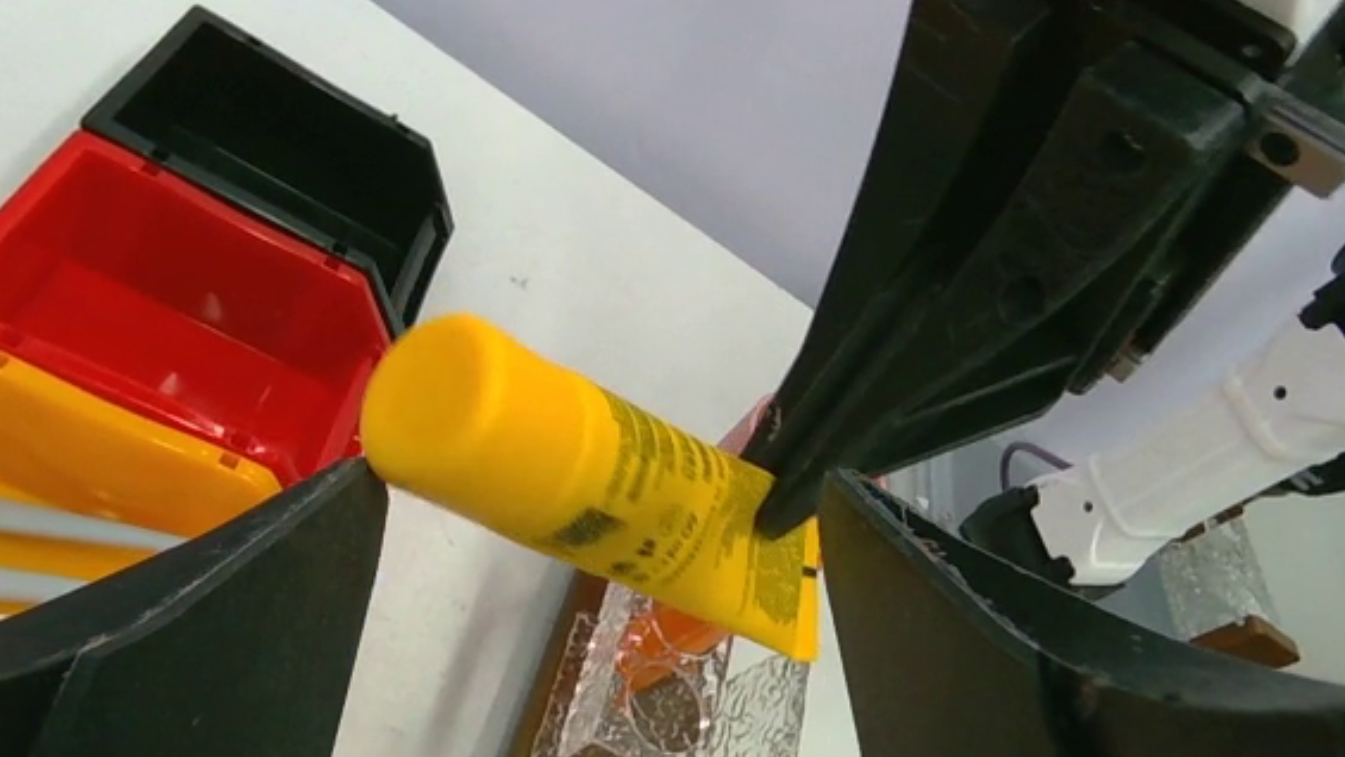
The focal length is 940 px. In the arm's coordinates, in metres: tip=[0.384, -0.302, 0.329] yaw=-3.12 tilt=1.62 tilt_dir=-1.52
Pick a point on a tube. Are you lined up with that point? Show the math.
Tube: at (589, 474)
Where the gripper would land if lowered straight down: (596, 485)
Offset right in the picture ≈ -0.002 m
Offset up in the picture ≈ 0.001 m
Picture right, in the arm's axes = (cos(yaw), sin(yaw)) = (cos(-3.12), sin(-3.12)) = (-1.000, -0.022)
Picture up, in the arm's axes = (-sin(yaw), cos(yaw)) = (0.022, -1.000)
Move = offset right * picture right + offset up * picture up = -0.002 * (-1.000, -0.022) + 0.001 * (0.022, -1.000) = (0.002, -0.001) m
New position = tip + move = (0.384, -0.302) + (0.002, -0.001) = (0.386, -0.303) m
Distance to move = sqrt(0.002^2 + (-0.001)^2) = 0.002 m
Lined up (within 0.02 m)? 0.002 < 0.02, so yes
